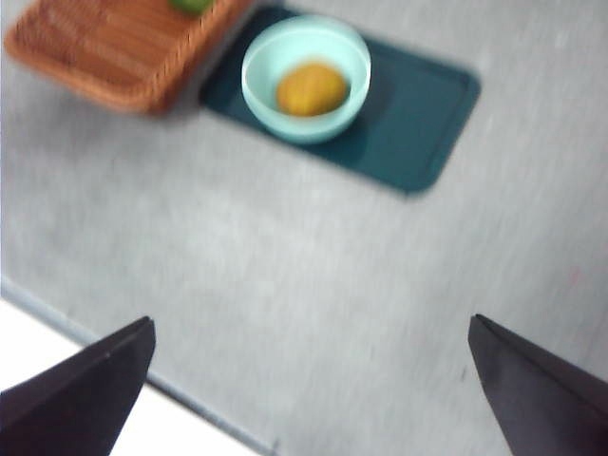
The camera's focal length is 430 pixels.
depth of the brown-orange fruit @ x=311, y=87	39.7 cm.
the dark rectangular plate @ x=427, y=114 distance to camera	43.7 cm.
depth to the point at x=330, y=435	34.3 cm.
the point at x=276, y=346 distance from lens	37.1 cm.
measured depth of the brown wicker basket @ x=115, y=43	48.9 cm.
